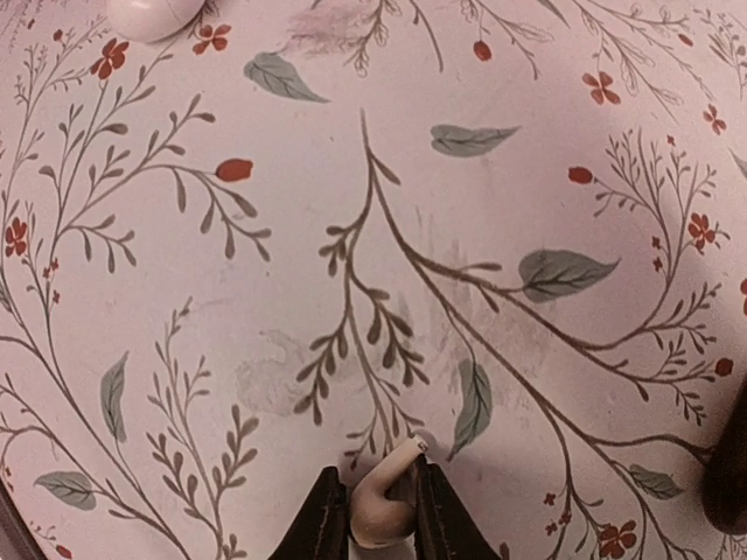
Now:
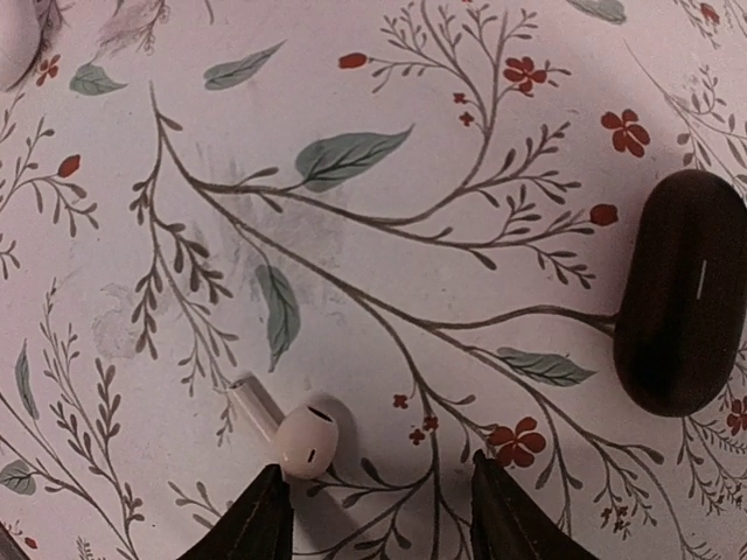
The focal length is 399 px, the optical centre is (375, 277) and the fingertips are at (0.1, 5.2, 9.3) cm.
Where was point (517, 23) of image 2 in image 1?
[703, 179]
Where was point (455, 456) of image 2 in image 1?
[572, 547]
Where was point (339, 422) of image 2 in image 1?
[494, 511]
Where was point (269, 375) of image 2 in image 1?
[445, 462]
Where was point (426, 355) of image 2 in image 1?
[581, 463]
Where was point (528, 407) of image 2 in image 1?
[634, 513]
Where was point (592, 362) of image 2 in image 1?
[685, 482]
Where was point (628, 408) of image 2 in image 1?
[696, 521]
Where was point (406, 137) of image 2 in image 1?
[613, 269]
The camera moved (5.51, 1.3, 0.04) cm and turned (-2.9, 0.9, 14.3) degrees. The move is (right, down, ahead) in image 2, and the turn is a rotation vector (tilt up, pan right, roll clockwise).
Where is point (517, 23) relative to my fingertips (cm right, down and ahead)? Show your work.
Same point in image 1: (703, 179)
Lens distortion: too large to triangulate
Depth by eye ≈ 10.1 cm
Right of the camera ≈ 4.4 cm
Down from the camera ≈ -7.9 cm
From the fingertips = (right, down, depth) - fingertips = (4.4, -7.9, 10.1) - (0.1, 5.2, 9.3) = (4.3, -13.1, 0.8) cm
Is that point where the fingertips would close? no
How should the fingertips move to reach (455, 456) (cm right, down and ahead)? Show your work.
Same point in image 1: (572, 547)
Lens distortion: too large to triangulate
Depth by eye ≈ 9.5 cm
Right of the camera ≈ 2.1 cm
Down from the camera ≈ 4.7 cm
From the fingertips = (right, down, depth) - fingertips = (2.1, 4.7, 9.5) - (0.1, 5.2, 9.3) = (2.0, -0.5, 0.2) cm
Is that point where the fingertips would close? yes
